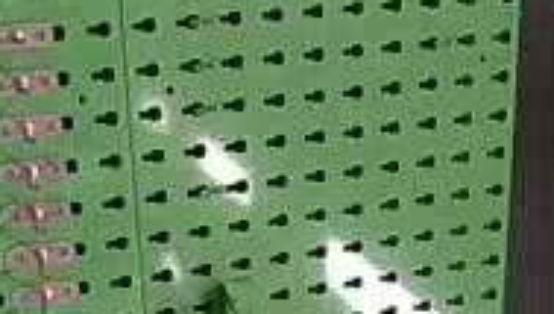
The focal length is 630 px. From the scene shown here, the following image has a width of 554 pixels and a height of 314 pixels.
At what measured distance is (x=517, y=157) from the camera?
98.6 cm

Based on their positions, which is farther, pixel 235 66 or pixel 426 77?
pixel 426 77

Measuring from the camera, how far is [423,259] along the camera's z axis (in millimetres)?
885

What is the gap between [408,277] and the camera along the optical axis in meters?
0.884

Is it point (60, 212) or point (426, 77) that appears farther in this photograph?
point (426, 77)

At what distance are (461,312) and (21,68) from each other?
2.162 ft

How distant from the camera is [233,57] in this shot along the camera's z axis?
2.410ft

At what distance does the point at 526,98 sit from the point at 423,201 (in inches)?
8.88

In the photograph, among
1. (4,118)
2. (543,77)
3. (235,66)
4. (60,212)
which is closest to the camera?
(4,118)

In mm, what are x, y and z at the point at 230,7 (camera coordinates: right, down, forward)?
(-53, -166, 700)

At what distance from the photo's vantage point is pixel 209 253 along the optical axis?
30.24 inches

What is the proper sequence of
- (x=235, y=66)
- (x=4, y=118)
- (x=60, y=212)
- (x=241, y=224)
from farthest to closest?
(x=241, y=224) > (x=235, y=66) > (x=60, y=212) > (x=4, y=118)

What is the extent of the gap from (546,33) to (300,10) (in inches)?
15.61

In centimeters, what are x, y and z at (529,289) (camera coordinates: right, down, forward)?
(36.4, 19.4, 106.2)

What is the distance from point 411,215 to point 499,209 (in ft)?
0.417

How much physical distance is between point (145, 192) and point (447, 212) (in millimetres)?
396

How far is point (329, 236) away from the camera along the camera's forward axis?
32.45 inches

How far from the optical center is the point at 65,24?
63.5cm

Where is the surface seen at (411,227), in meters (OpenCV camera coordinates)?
(0.163, 0.087, 0.865)

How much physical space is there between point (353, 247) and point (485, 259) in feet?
0.618

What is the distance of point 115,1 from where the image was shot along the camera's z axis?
65.0 centimetres

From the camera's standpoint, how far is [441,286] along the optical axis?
2.975ft

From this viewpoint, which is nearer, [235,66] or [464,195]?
[235,66]
